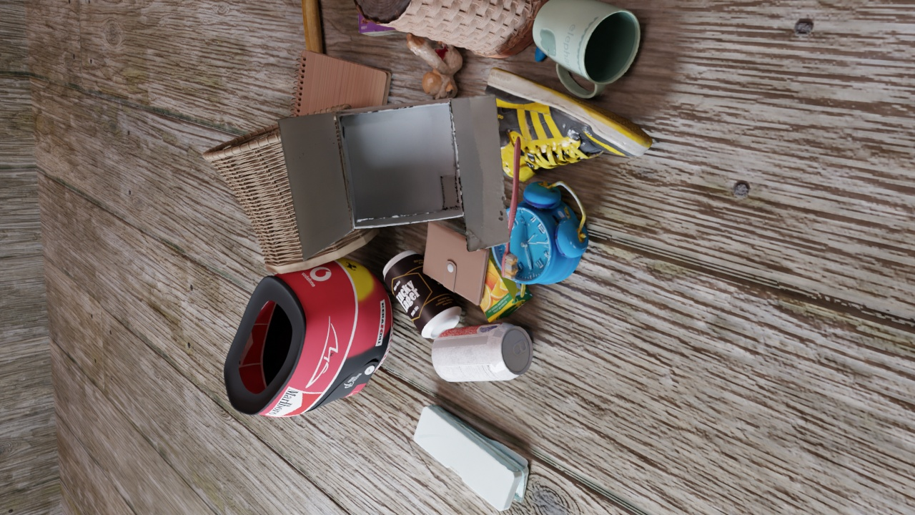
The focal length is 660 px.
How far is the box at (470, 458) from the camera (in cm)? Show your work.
Edges: (416, 425), (524, 494)
Actual size parallel to the image plane ≈ 19.3 cm
Size in the image = √((524 - 416)² + (494 - 425)²) = 128 px
Distance from the camera = focal length × actual size / size in the image = 660 × 19.3 / 128 = 99.5 cm
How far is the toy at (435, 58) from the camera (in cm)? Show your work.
Edges: (433, 41), (434, 99)
Actual size parallel to the image plane ≈ 8.2 cm
Size in the image = √((434 - 433)² + (99 - 41)²) = 58 px
Distance from the camera = focal length × actual size / size in the image = 660 × 8.2 / 58 = 93.3 cm
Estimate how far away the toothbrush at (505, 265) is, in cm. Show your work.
Edges: (514, 140), (509, 278)
Actual size parallel to the image plane ≈ 16.8 cm
Size in the image = √((514 - 509)² + (278 - 140)²) = 138 px
Distance from the camera = focal length × actual size / size in the image = 660 × 16.8 / 138 = 80.3 cm
